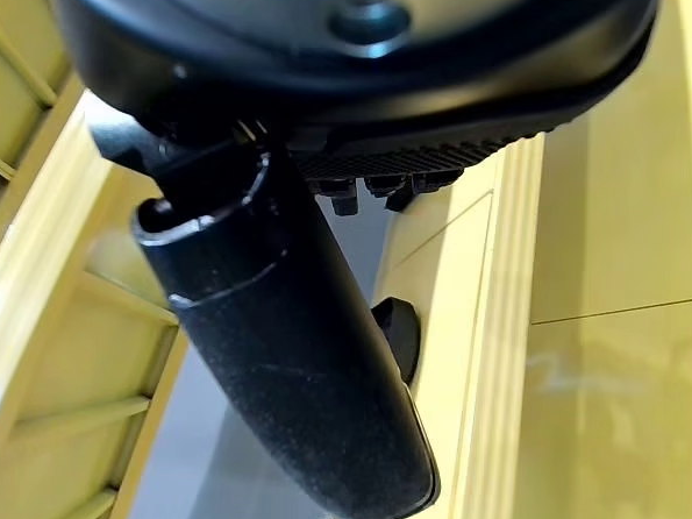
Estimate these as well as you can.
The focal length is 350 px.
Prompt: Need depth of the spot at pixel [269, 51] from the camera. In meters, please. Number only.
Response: 0.045

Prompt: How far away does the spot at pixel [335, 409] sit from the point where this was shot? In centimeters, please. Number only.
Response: 6.7

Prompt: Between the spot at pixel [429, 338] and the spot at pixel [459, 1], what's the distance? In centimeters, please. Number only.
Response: 42.3

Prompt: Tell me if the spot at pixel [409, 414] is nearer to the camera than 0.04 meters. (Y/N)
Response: N

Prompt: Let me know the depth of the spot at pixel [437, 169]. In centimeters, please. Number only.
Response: 7.8

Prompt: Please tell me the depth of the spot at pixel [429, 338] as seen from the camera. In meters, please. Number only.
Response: 0.435

